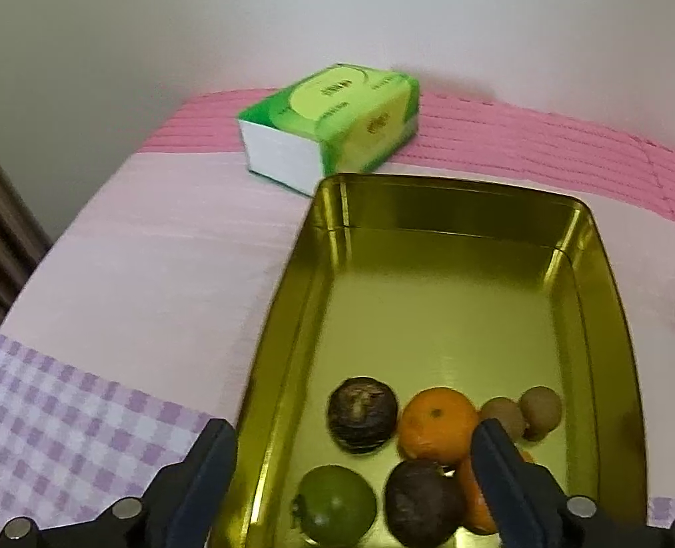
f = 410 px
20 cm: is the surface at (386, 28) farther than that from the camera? yes
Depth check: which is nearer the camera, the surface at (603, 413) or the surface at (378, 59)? The surface at (603, 413) is closer.
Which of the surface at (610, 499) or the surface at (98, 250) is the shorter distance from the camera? The surface at (610, 499), it seems.
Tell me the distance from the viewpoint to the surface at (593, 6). Somewhere near 28.9 cm.
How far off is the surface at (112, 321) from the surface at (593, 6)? I'd say 51.7 cm.
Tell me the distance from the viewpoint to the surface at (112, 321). Looks like 26.2 cm.
